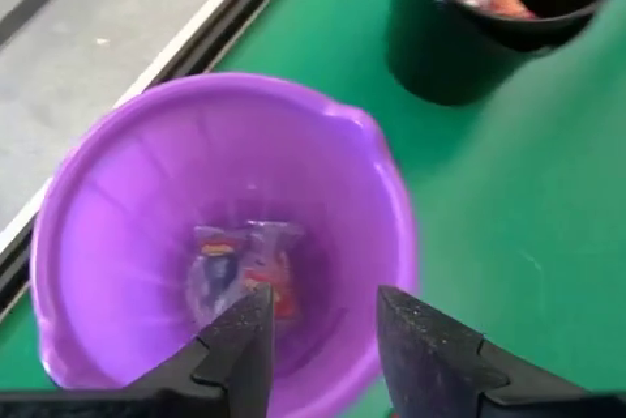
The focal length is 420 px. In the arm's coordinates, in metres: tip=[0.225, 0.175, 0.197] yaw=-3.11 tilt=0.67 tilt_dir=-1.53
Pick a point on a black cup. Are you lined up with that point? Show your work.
Black cup: at (459, 47)
Where the gripper would land if lowered straight down: (306, 342)
Gap right in the picture ≈ 0.101 m
Gap up in the picture ≈ 0.183 m
Picture right, in the arm's axes = (cos(yaw), sin(yaw)) = (cos(-3.11), sin(-3.11)) = (-1.000, -0.032)
Picture up, in the arm's axes = (-sin(yaw), cos(yaw)) = (0.032, -1.000)
Move = gap right × picture right + gap up × picture up = 0.101 × (-1.000, -0.032) + 0.183 × (0.032, -1.000) = (-0.095, -0.186) m
Goal = tip + move = (0.225, 0.175) + (-0.095, -0.186) = (0.130, -0.011) m
Distance to move = √((-0.095)² + (-0.186)²) = 0.209 m
Lined up (within 0.02 m)? 0.209 ≥ 0.02, so no
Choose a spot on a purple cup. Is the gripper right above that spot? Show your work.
Purple cup: at (230, 148)
Where the gripper would land if lowered straight down: (306, 342)
Gap right in the picture ≈ -0.046 m
Gap up in the picture ≈ 0.105 m
Picture right, in the arm's axes = (cos(yaw), sin(yaw)) = (cos(-3.11), sin(-3.11)) = (-1.000, -0.032)
Picture up, in the arm's axes = (-sin(yaw), cos(yaw)) = (0.032, -1.000)
Move = gap right × picture right + gap up × picture up = -0.046 × (-1.000, -0.032) + 0.105 × (0.032, -1.000) = (0.049, -0.104) m
Goal = tip + move = (0.225, 0.175) + (0.049, -0.104) = (0.274, 0.071) m
Distance to move = √(0.049² + (-0.104)²) = 0.115 m
Lined up (within 0.02 m)? 0.115 ≥ 0.02, so no
